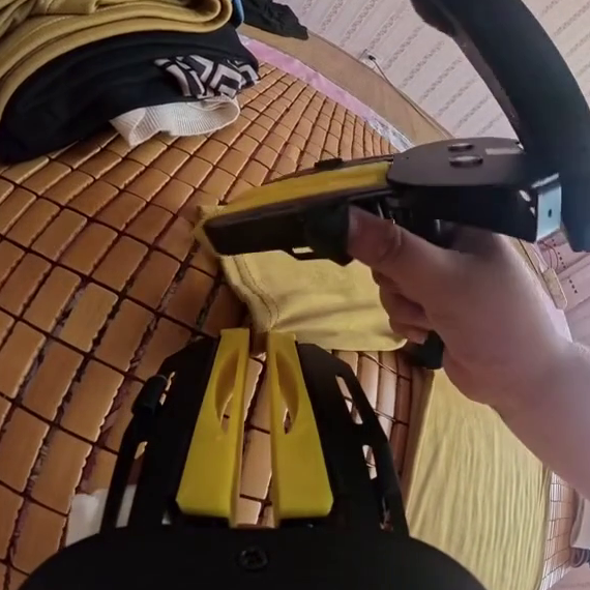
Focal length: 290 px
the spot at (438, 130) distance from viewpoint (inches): 48
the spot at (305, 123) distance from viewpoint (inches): 16
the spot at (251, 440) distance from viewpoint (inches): 6
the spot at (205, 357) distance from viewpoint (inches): 4
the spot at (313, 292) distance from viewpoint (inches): 9
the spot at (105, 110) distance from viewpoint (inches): 6
